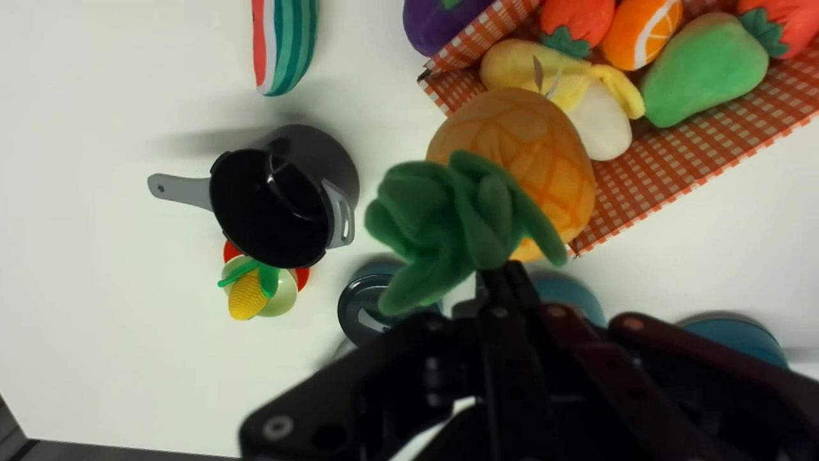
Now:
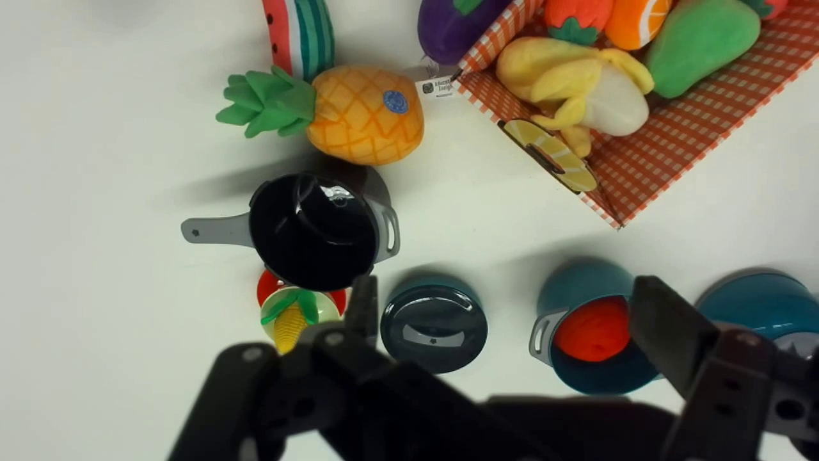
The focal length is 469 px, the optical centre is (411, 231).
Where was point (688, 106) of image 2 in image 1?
[676, 140]
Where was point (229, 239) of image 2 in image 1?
[192, 200]
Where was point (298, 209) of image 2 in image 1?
[270, 179]
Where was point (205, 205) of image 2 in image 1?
[180, 159]
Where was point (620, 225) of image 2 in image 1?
[576, 255]
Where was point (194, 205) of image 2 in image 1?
[169, 157]
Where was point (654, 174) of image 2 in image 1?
[623, 208]
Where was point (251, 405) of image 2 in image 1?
on the gripper
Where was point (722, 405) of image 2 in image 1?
on the gripper
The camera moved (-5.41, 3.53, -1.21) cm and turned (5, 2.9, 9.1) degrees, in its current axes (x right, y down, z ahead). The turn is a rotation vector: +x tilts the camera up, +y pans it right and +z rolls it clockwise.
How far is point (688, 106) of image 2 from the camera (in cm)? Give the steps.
In image 1: (676, 140)
Lens distortion: small
With the camera's turn undone = (676, 140) rotated by (-5, -2.9, -9.1) degrees = (628, 146)
Disparity in x = 628 − 688 = -60 px
Pixels from centre = 628 − 411 = 217 px
Depth = (focal length × move right − pixels from centre × move ahead) / disparity = (469 × (-5.41) − 217 × (-1.21)) / (-60) = (-2537.29 − (-262.57)) / (-60) = -2274.72 / (-60) = 37.9 cm
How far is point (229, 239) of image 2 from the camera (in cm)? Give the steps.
In image 1: (192, 200)
Lens distortion: small
With the camera's turn undone = (192, 200) rotated by (-5, -2.9, -9.1) degrees = (163, 278)
Disparity in x = 163 − 229 = -66 px
Pixels from centre = 163 − 411 = -248 px
Depth = (focal length × move right − pixels from centre × move ahead) / disparity = (469 × (-5.41) − (-248) × (-1.21)) / (-66) = (-2537.29 − 300.08) / (-66) = -2837.37 / (-66) = 43.0 cm
